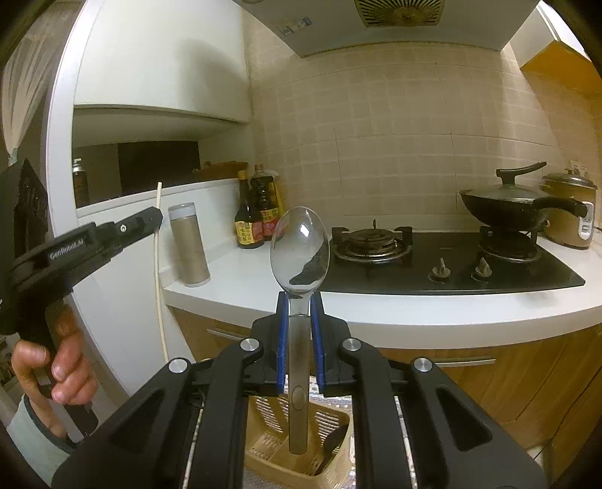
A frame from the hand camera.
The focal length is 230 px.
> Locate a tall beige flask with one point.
(188, 245)
